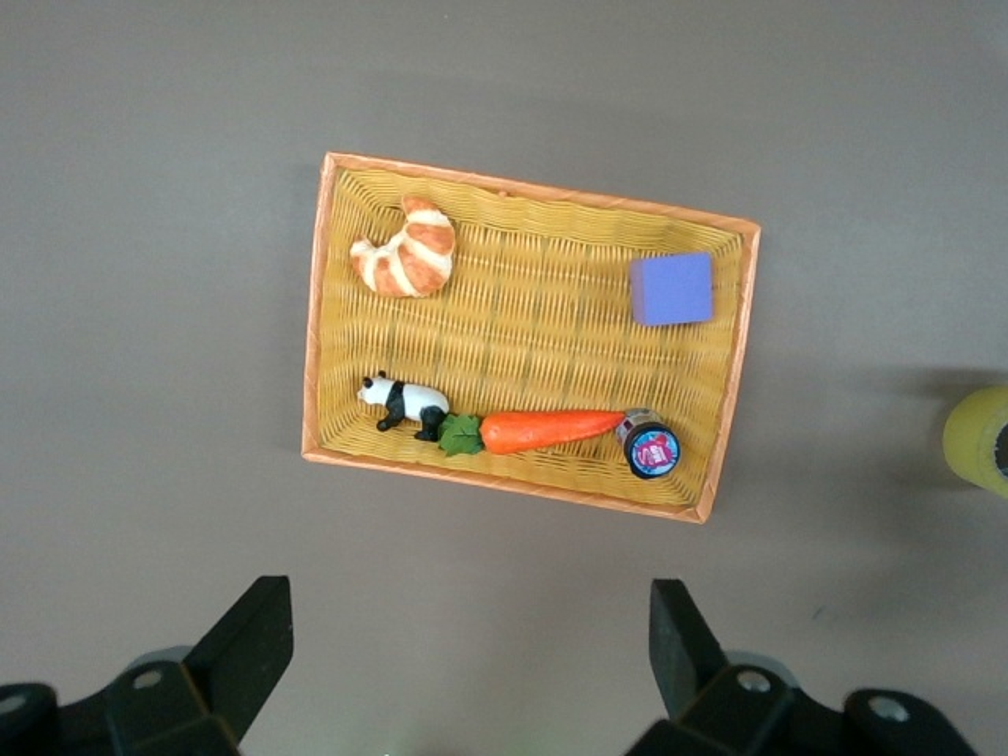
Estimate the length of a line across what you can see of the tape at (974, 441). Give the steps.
Actual size ≈ 9.1 cm
Edge pixels: (975, 392), (975, 484)
Size in the image = 484 - 392 = 92 px
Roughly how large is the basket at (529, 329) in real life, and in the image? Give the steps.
Actual size ≈ 39.8 cm
Edge pixels: (309, 303), (738, 372)
Size in the image = √((738 - 309)² + (372 - 303)²) = 435 px
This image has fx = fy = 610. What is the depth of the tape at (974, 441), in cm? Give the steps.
Distance = focal length × actual size / size in the image = 610 × 9.1 / 92 = 60.3 cm
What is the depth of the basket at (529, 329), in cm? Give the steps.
Distance = focal length × actual size / size in the image = 610 × 39.8 / 435 = 55.8 cm
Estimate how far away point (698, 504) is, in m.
0.578
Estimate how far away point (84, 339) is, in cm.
63.3
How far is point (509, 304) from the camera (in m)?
0.614
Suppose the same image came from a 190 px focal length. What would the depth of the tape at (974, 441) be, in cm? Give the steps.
Distance = focal length × actual size / size in the image = 190 × 9.1 / 92 = 18.8 cm
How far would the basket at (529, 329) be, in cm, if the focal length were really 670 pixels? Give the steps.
Distance = focal length × actual size / size in the image = 670 × 39.8 / 435 = 61.3 cm
